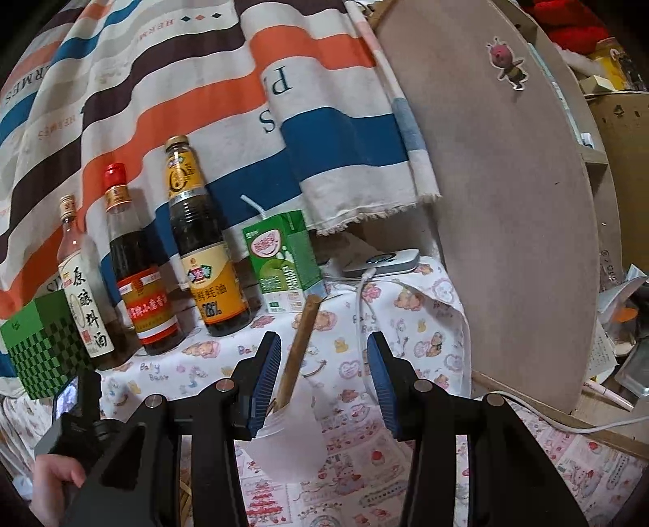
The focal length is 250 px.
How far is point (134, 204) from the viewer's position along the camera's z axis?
0.895 ft

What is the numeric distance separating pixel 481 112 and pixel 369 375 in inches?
12.59

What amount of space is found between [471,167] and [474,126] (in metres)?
0.04

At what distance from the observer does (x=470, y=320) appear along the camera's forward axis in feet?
0.91

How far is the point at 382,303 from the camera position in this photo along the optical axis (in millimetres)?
277

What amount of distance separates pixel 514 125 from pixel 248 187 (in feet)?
0.99

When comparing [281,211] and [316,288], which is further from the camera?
[281,211]

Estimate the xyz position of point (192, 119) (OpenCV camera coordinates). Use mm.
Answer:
(-174, -202, 247)

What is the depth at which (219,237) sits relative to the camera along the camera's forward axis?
0.854 feet

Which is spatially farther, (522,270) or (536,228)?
(522,270)

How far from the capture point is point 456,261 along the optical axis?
0.904 ft

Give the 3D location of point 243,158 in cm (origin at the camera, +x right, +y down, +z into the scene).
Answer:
(-10.5, -14.9, 28.6)

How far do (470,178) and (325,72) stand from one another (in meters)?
0.20

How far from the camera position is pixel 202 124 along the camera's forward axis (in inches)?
10.05

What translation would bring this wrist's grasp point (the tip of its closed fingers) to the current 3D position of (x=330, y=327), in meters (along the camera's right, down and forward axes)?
(0.005, 0.024, 0.144)

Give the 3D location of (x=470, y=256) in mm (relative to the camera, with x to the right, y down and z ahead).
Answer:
(166, -19, 250)

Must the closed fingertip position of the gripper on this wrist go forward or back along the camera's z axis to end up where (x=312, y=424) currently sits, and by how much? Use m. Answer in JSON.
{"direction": "forward", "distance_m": 0.073}

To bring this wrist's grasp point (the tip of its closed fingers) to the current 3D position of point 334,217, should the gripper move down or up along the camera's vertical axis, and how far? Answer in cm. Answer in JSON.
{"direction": "up", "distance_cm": 8.7}

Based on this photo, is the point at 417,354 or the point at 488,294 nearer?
the point at 488,294

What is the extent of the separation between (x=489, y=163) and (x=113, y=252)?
0.43 m

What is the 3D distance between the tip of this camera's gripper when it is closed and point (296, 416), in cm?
9.8

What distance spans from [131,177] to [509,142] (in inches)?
18.22

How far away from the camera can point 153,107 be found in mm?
217

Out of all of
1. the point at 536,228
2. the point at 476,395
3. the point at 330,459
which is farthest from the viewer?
the point at 476,395

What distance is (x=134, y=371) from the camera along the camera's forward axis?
218mm

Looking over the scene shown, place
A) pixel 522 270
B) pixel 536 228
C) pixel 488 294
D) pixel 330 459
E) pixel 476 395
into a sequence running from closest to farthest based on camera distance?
pixel 536 228 < pixel 522 270 < pixel 330 459 < pixel 488 294 < pixel 476 395

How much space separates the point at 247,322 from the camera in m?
0.28
